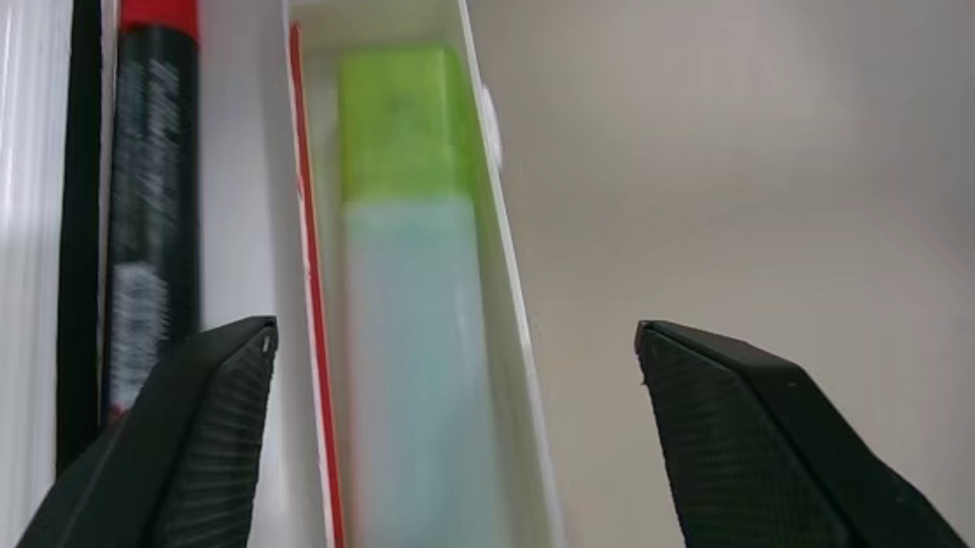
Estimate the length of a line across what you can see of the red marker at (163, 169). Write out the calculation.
Actual size ≈ 1.6 cm
Edge pixels: (111, 169), (198, 169)
Apparent size = 198 - 111 = 87 px
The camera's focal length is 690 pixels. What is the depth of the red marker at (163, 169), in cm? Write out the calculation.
Depth = focal length · actual size / apparent size = 690 · 1.6 / 87 = 12.7 cm
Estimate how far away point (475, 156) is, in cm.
13.7
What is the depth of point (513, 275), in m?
0.133
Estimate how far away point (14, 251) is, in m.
0.128
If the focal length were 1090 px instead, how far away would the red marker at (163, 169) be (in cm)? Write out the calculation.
Depth = focal length · actual size / apparent size = 1090 · 1.6 / 87 = 20.0 cm
